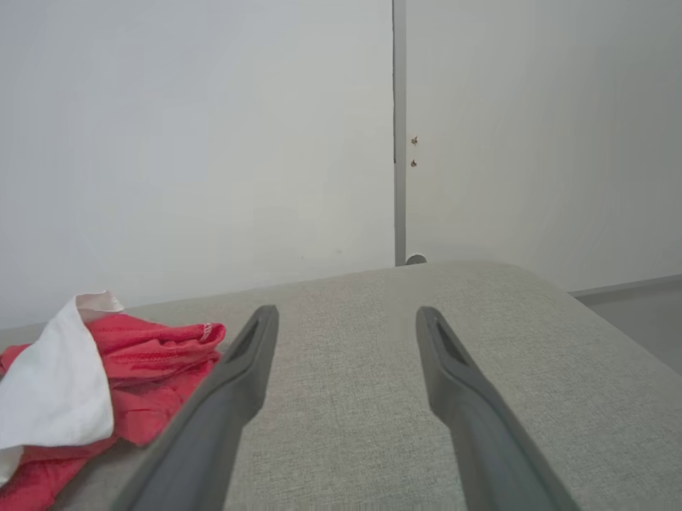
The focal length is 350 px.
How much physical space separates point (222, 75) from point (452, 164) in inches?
15.16

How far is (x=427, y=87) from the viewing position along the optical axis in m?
0.538

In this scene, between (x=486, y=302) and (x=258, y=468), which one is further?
(x=486, y=302)

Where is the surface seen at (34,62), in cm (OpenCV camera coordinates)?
(-36.5, -23.0, 39.9)

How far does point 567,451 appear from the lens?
21.3 centimetres

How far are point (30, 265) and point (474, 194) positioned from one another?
719mm

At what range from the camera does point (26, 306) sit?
1.723ft

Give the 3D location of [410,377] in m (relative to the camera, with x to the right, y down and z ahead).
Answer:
(0.054, 0.094, 0.271)

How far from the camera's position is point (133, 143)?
458 mm

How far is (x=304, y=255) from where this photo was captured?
57.5 centimetres

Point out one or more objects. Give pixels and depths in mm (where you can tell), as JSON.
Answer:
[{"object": "white wall", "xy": [173, 143], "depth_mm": 467}, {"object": "garment", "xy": [145, 355]}]

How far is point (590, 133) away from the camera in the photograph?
0.615 m

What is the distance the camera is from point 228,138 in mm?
478

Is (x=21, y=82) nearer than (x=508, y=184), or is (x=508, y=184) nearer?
(x=21, y=82)

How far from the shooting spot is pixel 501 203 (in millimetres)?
648

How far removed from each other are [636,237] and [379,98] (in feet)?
2.151

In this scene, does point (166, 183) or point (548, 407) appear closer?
point (548, 407)

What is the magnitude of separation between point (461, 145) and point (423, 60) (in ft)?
0.491
